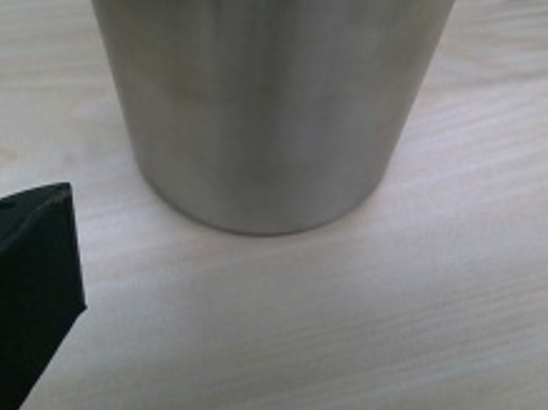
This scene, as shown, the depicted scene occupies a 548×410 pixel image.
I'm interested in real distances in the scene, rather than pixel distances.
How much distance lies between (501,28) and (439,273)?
117 mm

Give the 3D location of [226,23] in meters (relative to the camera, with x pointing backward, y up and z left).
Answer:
(-0.101, 0.034, 0.009)

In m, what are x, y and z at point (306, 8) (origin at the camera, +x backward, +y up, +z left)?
(-0.097, 0.036, -0.006)

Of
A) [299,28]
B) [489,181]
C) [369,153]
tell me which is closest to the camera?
[299,28]

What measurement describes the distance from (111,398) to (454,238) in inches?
4.23

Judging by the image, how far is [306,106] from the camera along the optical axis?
0.387 feet

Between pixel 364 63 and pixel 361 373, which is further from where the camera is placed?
pixel 361 373

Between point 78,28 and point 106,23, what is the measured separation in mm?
95

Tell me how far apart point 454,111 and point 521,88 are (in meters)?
0.031

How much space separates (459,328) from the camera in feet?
0.504

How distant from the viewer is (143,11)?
0.106 metres

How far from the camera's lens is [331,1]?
0.317ft

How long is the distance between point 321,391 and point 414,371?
26mm

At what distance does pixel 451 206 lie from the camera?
0.569 ft

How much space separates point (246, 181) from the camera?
0.140m

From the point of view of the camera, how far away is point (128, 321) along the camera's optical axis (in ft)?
0.495

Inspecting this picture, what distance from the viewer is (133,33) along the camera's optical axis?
11.3 centimetres

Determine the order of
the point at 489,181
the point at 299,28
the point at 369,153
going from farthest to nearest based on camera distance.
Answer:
the point at 489,181
the point at 369,153
the point at 299,28

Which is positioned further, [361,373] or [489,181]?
[489,181]

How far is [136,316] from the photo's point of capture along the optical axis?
0.496 ft

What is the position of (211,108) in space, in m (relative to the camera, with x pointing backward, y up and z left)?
(-0.120, 0.021, 0.014)

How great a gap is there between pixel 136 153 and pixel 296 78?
7.1 cm

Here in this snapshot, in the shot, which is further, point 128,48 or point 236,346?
point 236,346
